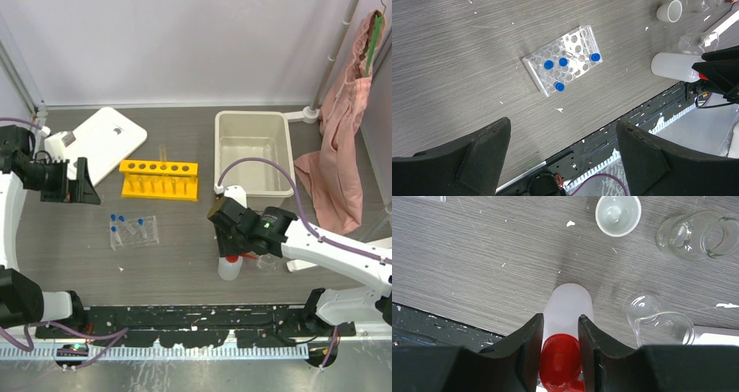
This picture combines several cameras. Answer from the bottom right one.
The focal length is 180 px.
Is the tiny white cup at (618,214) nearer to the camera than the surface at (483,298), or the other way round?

tiny white cup at (618,214)

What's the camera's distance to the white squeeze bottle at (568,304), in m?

0.184

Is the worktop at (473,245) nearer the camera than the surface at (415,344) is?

yes

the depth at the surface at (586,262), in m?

0.233

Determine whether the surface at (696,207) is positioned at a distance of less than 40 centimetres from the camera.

yes

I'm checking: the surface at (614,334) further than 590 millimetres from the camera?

no

